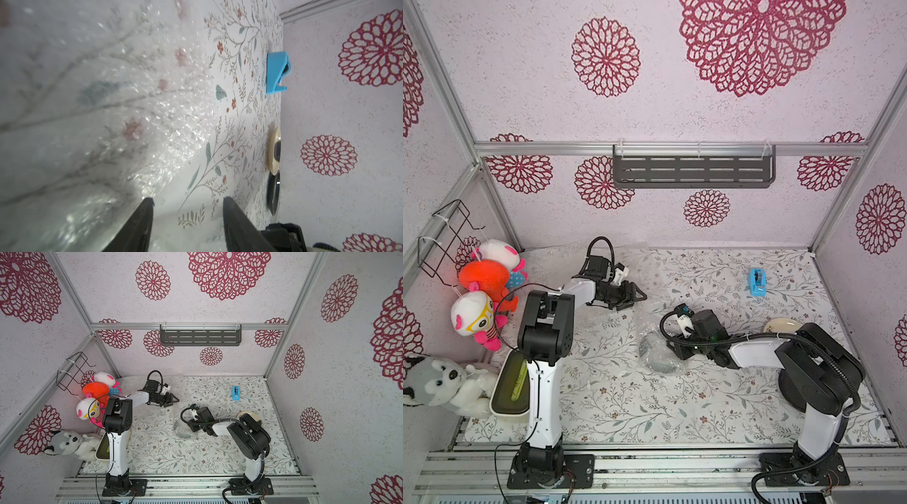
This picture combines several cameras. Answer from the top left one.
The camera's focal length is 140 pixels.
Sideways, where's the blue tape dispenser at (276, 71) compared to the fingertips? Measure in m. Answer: I'd say 0.206 meters right.
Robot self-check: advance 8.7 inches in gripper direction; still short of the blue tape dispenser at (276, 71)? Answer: Yes
